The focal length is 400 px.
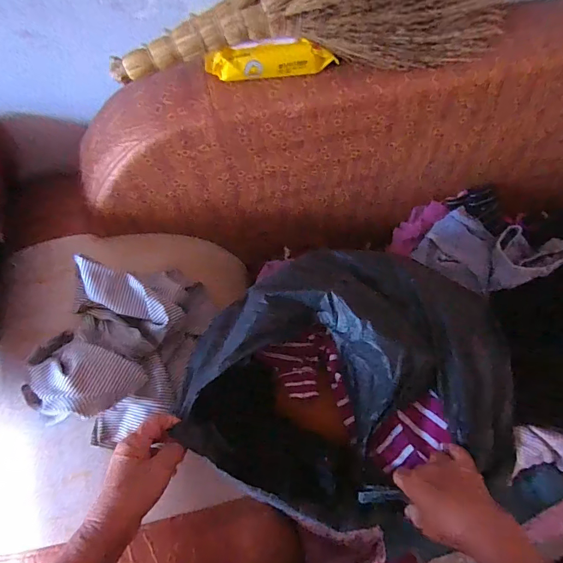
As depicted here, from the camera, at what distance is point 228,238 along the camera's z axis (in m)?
0.749

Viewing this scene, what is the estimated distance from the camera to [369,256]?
597mm

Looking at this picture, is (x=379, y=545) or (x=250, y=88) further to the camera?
(x=379, y=545)

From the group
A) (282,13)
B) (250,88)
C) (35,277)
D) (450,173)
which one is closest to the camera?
(282,13)

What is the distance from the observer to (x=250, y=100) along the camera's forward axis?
1.829 ft

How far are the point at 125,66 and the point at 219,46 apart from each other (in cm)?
11.9

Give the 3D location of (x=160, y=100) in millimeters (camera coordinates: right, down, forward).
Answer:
(-165, -245, 545)

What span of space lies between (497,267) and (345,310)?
395 millimetres

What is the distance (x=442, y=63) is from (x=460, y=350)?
0.399m

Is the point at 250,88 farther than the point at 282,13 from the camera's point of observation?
Yes

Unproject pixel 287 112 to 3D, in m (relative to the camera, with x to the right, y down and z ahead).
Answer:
(0.009, -0.240, 0.570)

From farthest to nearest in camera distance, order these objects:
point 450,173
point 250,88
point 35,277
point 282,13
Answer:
point 450,173
point 35,277
point 250,88
point 282,13

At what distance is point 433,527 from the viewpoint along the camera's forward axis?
0.376 metres

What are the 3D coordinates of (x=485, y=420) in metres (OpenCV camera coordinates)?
(0.245, 0.167, 0.483)

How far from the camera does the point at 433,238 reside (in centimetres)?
75.3

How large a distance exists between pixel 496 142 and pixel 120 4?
24.27 inches

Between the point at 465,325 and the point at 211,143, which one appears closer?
the point at 465,325

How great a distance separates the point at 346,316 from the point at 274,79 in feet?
1.115

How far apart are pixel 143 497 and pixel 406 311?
36.6cm

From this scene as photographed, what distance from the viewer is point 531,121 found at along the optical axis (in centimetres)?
67.2

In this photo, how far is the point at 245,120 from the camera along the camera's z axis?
562mm

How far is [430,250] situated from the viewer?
29.55 inches

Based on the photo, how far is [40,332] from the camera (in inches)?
25.23
